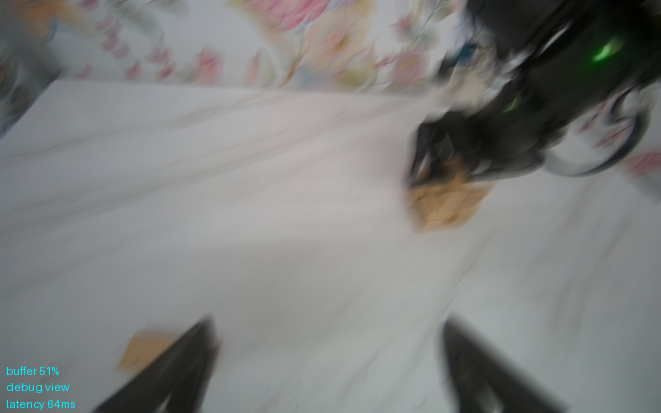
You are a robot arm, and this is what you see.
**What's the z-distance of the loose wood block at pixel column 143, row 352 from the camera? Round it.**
About 20 centimeters

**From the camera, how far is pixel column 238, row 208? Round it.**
About 31 centimeters

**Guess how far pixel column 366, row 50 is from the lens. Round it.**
About 52 centimeters

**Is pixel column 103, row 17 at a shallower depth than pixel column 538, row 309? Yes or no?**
No

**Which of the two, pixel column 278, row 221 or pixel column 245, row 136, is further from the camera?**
Pixel column 245, row 136

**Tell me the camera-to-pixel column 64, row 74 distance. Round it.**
About 45 centimeters

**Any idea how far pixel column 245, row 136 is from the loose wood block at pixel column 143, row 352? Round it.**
About 30 centimeters

